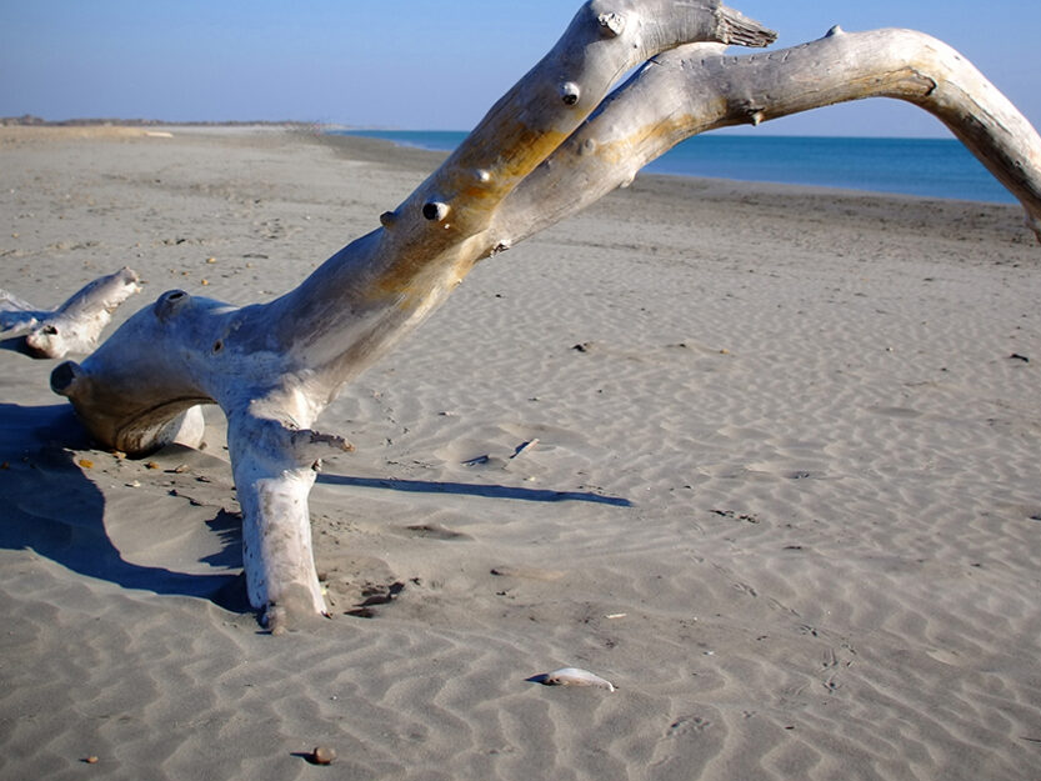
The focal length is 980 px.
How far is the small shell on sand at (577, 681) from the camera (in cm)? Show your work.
Opposite edges: (540, 677), (615, 685)
True size: about 25.3 cm
Size in the image = sqrt((615 - 540)^2 + (685 - 677)^2) = 75 px
Depth = focal length * true size / size in the image = 980 * 25.3 / 75 = 330.6 cm
